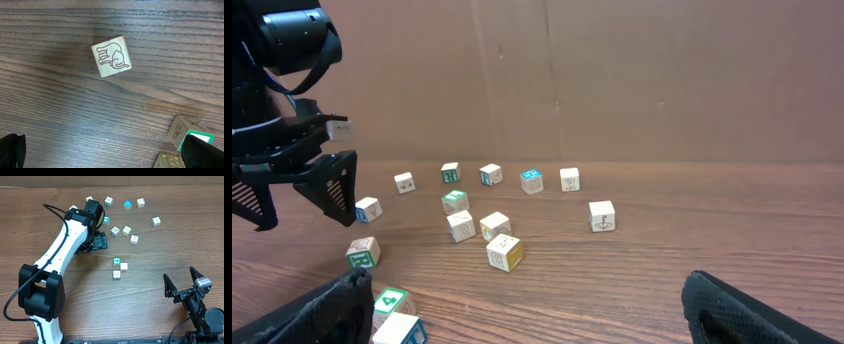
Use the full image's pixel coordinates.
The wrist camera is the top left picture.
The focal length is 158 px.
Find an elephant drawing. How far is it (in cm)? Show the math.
Location: (110, 57)
Opposite edges: (98, 62), (122, 54)
Size in pixels = √((122 − 98)² + (62 − 54)²) = 25 px
True size ≈ 2.2 cm
Distance = focal length × true size / size in pixels = 158 × 2.2 / 25 = 13.9 cm
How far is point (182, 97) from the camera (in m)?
0.183
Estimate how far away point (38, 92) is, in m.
0.187
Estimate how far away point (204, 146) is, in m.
0.076
